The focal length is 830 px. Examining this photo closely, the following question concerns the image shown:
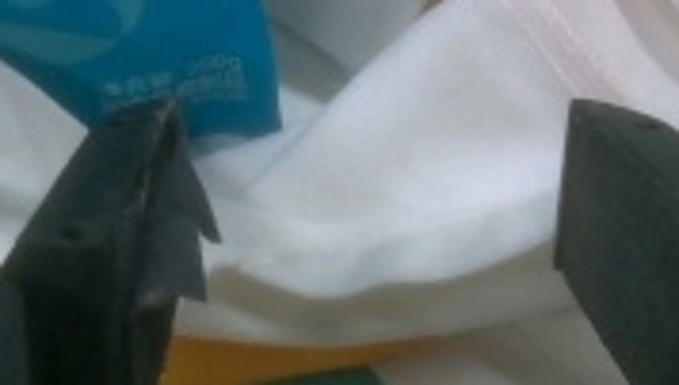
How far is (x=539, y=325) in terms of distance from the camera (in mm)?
188

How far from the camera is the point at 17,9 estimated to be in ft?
0.571

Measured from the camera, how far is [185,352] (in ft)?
0.567

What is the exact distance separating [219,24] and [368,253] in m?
0.067

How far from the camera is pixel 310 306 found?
0.494 feet

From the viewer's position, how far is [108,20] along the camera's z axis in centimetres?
17.9

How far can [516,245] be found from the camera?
0.480 feet

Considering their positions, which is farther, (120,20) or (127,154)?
(120,20)

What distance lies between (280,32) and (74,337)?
0.168 metres

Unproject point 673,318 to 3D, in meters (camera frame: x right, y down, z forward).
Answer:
(0.031, 0.011, 0.081)

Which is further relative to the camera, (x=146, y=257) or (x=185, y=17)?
(x=185, y=17)

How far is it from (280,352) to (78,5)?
0.279 ft

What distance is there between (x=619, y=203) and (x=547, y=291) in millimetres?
69

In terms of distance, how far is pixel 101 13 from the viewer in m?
0.176

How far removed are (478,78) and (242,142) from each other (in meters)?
0.064

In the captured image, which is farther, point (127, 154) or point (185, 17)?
point (185, 17)

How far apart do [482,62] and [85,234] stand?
13.1 cm

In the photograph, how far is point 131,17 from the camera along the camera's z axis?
0.178 meters

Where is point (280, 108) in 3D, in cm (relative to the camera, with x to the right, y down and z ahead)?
(-1.6, -2.2, 21.8)

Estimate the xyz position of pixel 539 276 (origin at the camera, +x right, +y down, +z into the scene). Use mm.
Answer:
(36, 15, 153)

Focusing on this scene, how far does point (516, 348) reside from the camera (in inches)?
7.35
